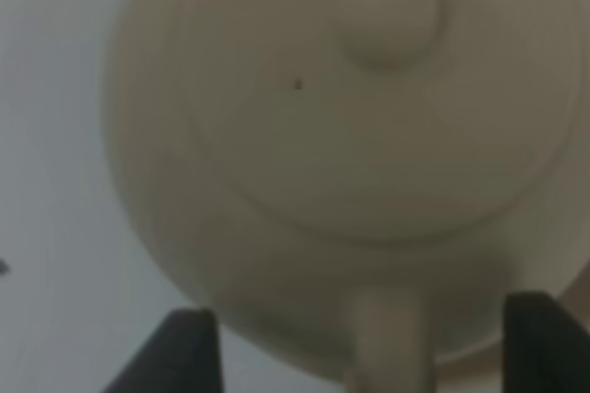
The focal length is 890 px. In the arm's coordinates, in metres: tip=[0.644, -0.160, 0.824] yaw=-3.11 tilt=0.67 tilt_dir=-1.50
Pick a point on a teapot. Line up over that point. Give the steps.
Teapot: pixel (386, 100)
Going straight down, the gripper lands at: (333, 344)
Gap right in the image ~ 0.009 m
Gap up in the image ~ 0.043 m
Image right, in the arm's axes = (cos(yaw), sin(yaw)) = (cos(-3.11), sin(-3.11)) = (-1.000, -0.032)
Image up, in the arm's axes = (-sin(yaw), cos(yaw)) = (0.032, -1.000)
Move = gap right * image right + gap up * image up = 0.009 * (-1.000, -0.032) + 0.043 * (0.032, -1.000) = (-0.008, -0.043) m
New position = tip + move = (0.644, -0.160) + (-0.008, -0.043) = (0.636, -0.203) m
Distance to move = sqrt((-0.008)**2 + (-0.043)**2) = 0.044 m
Lined up to begin with (within 0.02 m)? 0.044 >= 0.02, so no
